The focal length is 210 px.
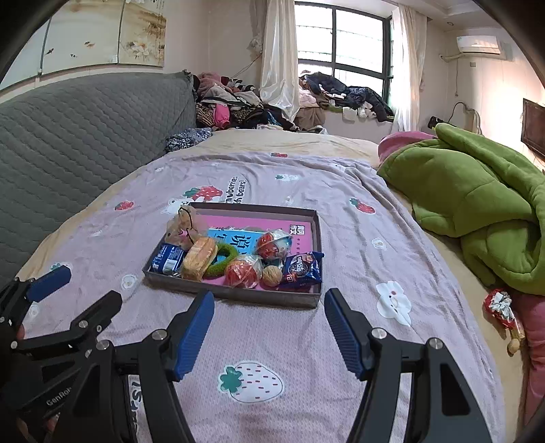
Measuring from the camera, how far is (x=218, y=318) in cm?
28.5

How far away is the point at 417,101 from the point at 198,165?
8.723ft

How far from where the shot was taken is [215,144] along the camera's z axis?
1.100 metres

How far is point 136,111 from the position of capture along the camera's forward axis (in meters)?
0.801

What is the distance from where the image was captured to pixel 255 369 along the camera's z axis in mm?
221

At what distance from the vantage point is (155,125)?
0.987 metres

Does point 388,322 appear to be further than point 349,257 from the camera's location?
No

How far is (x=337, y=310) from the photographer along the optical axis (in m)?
0.093

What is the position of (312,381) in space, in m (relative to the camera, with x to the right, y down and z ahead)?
(0.051, 0.173, 0.206)

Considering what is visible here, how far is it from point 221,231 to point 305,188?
0.285 meters

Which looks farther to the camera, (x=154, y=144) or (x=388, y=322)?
(x=154, y=144)

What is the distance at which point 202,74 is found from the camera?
1.468 m

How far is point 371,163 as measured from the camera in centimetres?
89.2

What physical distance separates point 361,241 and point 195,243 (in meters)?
0.333

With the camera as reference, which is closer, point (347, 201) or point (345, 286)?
point (345, 286)

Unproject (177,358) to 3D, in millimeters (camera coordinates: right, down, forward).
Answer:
(-35, 46, 65)

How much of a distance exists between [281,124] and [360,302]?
2.076 metres
